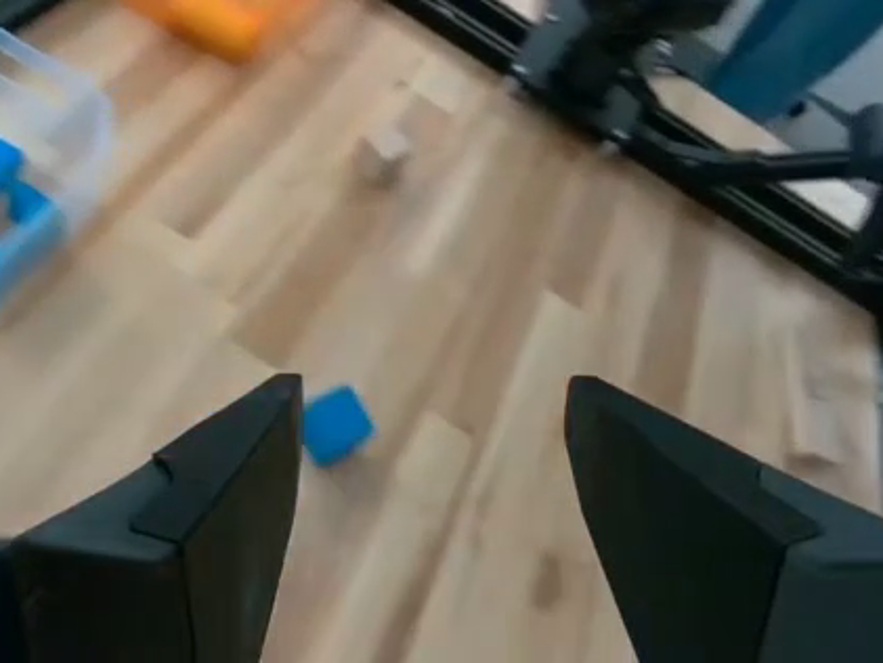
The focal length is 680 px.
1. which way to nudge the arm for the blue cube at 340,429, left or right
Left
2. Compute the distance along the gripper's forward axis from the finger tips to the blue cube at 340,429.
0.224 m
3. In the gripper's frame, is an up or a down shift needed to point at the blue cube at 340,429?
Down
